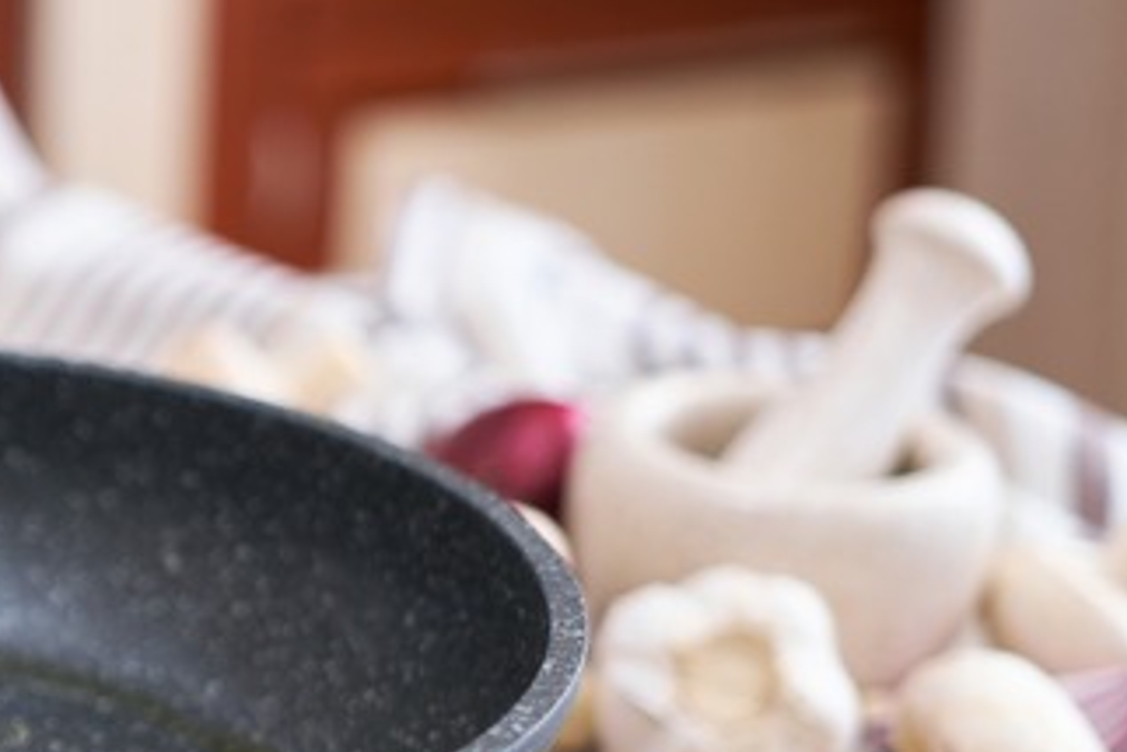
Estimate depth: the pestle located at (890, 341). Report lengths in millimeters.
991 mm
